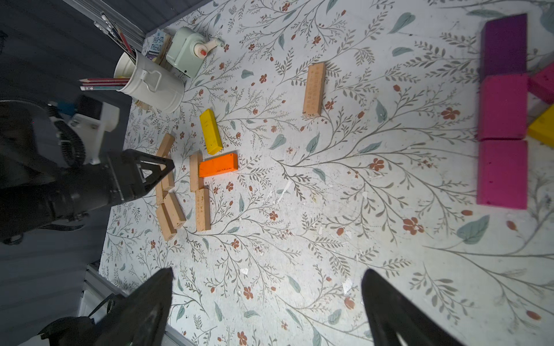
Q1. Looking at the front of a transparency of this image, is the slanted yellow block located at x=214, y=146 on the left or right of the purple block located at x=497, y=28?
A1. left

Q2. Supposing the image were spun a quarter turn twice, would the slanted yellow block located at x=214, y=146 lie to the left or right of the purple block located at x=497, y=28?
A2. right

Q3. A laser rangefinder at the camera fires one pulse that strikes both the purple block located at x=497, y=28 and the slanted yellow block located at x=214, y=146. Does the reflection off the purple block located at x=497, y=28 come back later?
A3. no

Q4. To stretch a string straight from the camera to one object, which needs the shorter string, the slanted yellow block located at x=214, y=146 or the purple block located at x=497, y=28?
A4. the purple block

